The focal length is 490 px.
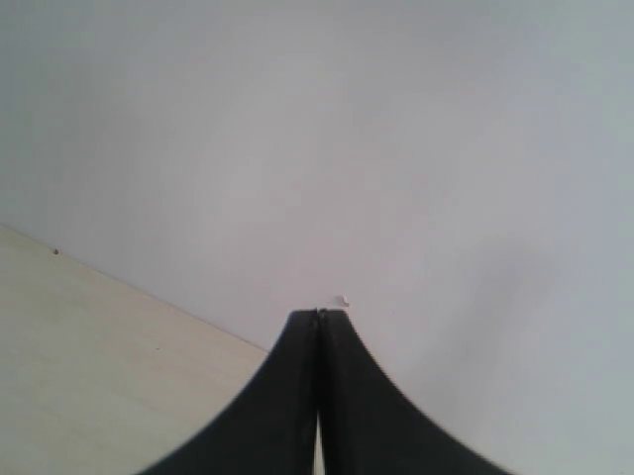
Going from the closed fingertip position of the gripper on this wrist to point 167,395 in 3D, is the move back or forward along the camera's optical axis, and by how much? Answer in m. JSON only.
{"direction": "forward", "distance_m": 0.414}

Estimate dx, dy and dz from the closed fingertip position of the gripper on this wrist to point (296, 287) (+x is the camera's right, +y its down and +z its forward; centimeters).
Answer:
(-2.8, 6.9, 55.7)

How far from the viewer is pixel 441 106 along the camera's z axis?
583mm

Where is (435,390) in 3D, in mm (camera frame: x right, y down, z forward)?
(173, 253, 709)

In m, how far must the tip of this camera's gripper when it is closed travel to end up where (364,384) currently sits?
0.038

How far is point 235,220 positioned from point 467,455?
1.982 ft

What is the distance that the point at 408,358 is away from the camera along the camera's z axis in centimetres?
69.7

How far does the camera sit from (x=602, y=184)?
59.6 centimetres

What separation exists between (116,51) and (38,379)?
0.378 meters

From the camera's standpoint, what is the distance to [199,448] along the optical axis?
0.210 ft

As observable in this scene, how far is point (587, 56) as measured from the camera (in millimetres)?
554

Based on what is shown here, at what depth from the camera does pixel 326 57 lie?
578 millimetres

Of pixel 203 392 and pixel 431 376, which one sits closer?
pixel 203 392

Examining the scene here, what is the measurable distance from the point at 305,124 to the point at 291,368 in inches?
21.11

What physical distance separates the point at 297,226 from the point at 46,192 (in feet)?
1.123

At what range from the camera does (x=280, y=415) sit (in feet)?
0.239

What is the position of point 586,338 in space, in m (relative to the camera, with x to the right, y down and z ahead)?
(0.364, 0.166, 0.661)

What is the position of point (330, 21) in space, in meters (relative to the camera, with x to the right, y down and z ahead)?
(0.017, -0.224, 0.566)

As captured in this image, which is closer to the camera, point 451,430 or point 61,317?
point 61,317

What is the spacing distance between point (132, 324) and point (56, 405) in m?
0.175

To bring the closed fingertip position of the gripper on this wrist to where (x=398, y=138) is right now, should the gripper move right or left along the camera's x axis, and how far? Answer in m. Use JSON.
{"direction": "right", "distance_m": 0.101}

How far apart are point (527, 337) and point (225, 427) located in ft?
2.247

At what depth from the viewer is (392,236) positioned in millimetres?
641

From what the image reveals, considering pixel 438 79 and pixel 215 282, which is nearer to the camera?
pixel 438 79

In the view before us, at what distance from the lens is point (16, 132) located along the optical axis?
0.639 metres
